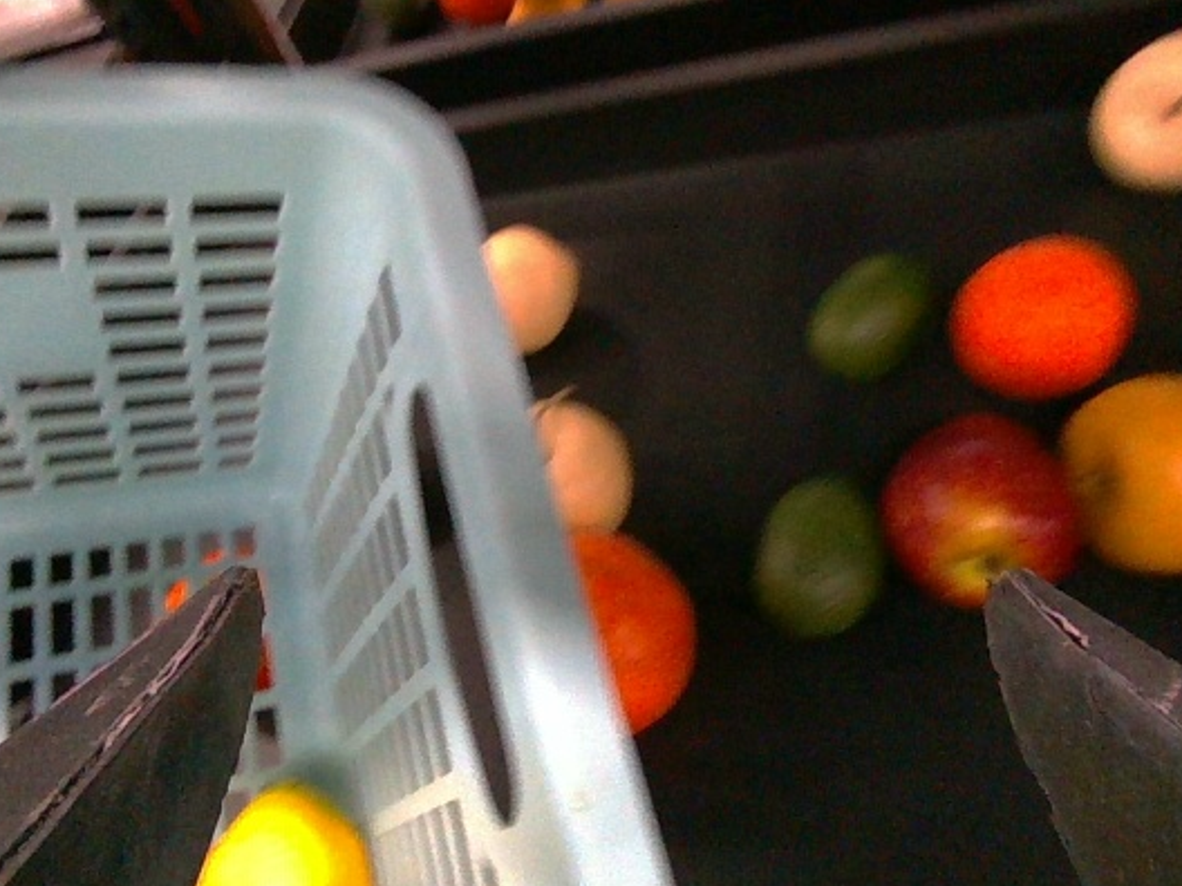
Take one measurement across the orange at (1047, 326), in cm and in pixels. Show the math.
Real span: about 8.2 cm
Opposite edges: (1009, 250), (1080, 390)
Span in the image = sqrt((1080 - 1009)^2 + (390 - 250)^2) = 157 px
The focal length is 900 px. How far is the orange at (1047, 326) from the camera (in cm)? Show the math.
Distance from the camera = focal length * real span / span in the image = 900 * 8.2 / 157 = 47.0 cm
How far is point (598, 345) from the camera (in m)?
0.587
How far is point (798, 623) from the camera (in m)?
0.412
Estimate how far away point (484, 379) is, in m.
0.198
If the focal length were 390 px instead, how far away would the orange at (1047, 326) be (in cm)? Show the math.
Distance from the camera = focal length * real span / span in the image = 390 * 8.2 / 157 = 20.4 cm
